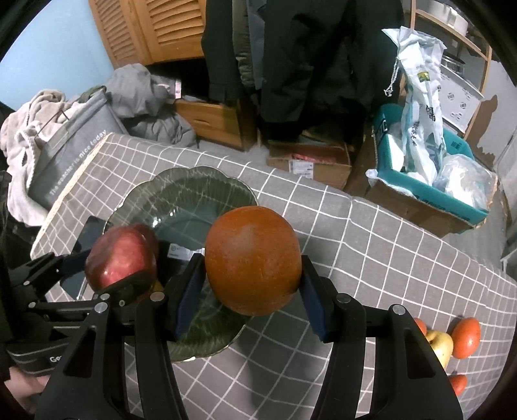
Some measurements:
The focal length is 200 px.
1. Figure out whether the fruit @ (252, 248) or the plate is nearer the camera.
The fruit
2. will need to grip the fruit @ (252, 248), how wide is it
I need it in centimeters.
4.8 cm
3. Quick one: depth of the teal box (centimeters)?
37.6 cm
